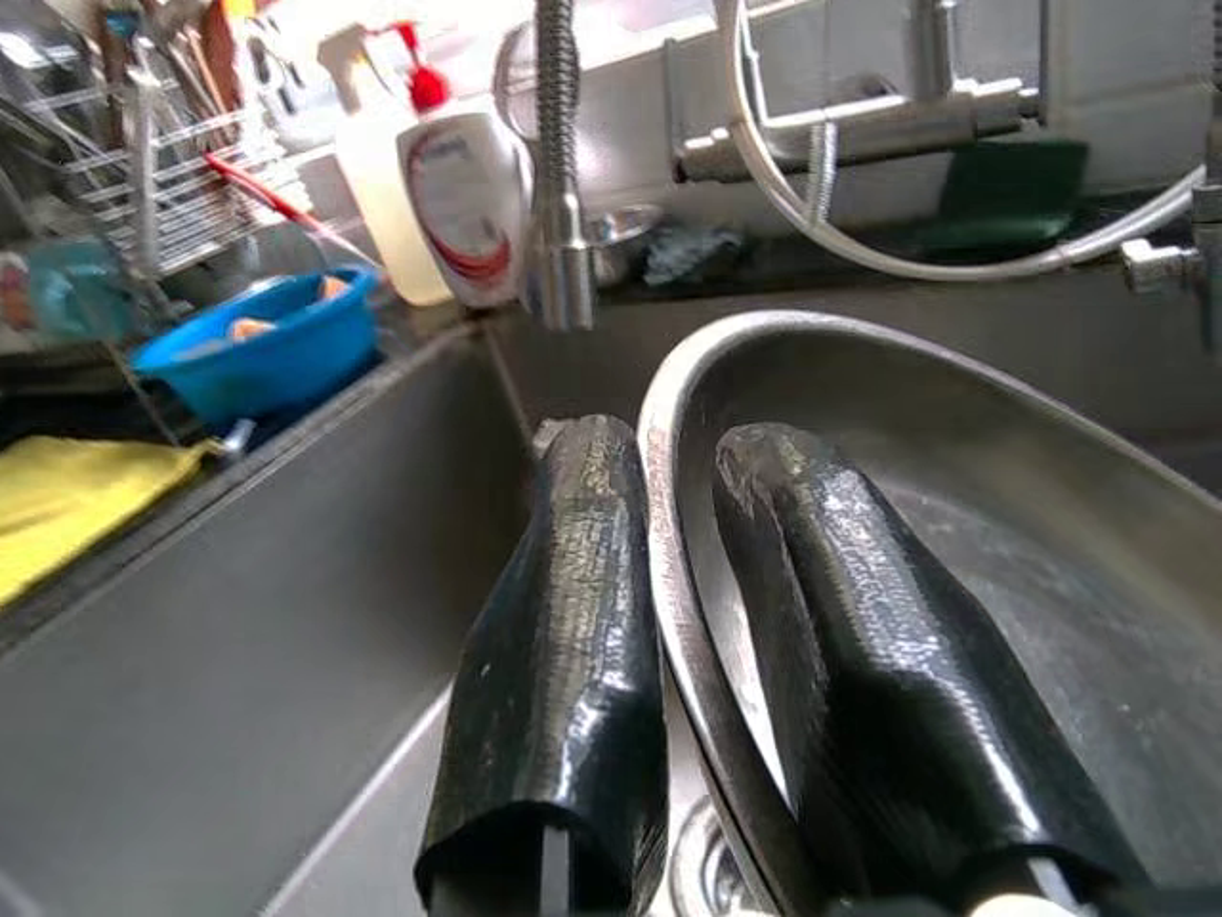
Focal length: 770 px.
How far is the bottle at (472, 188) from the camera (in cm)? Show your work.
Physical span ~ 15.8 cm
Edges: (437, 73), (508, 301)
Span in the image = sqrt((508 - 437)**2 + (301 - 73)**2) = 239 px
Depth = focal length * physical span / span in the image = 770 * 15.8 / 239 = 50.9 cm
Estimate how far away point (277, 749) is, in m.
0.453
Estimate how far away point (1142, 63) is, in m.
0.341
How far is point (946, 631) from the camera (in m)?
0.061
